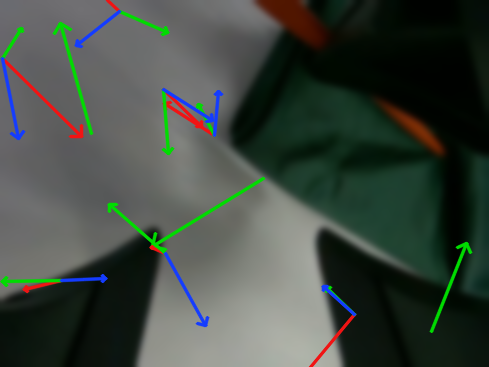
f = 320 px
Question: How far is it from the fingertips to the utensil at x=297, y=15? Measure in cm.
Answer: 9.3 cm.

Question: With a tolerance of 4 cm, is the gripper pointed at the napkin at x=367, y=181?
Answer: No.

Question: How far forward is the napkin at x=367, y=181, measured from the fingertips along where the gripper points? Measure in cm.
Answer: 4.4 cm.

